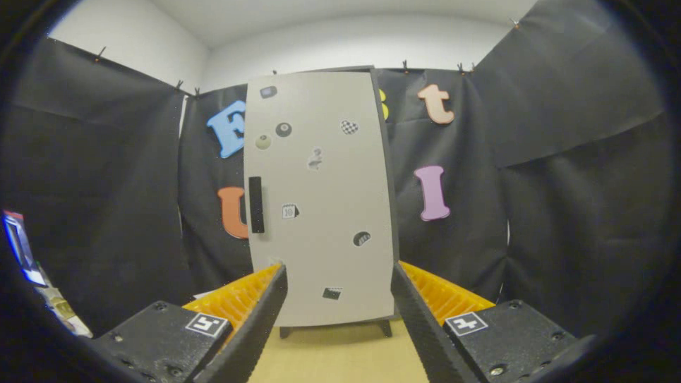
lens-to-surface at 419,233 distance (cm) ... 111
the surface at 224,215 vs the surface at 256,163 closest ... surface at 256,163
the surface at 480,142 vs the surface at 152,197 nearer camera ... surface at 152,197
depth to the surface at 446,231 (cm) ... 110
the surface at 490,244 depth from viewpoint (cm) ... 103
the surface at 480,142 to the surface at 152,197 dist (cm) ... 178
